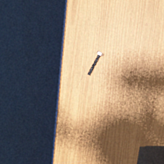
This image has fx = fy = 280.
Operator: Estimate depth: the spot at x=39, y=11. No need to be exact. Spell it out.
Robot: Eighty-nine centimetres.
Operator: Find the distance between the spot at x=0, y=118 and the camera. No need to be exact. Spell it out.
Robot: Sixty-nine centimetres.
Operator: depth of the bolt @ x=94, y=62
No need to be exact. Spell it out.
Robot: Thirty-five centimetres.
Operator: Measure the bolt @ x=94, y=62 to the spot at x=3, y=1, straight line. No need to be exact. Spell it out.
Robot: Thirty-nine centimetres.
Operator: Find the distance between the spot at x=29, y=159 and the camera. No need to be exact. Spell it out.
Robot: Ninety-four centimetres.
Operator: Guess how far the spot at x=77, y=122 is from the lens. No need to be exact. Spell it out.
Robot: Thirty-seven centimetres.
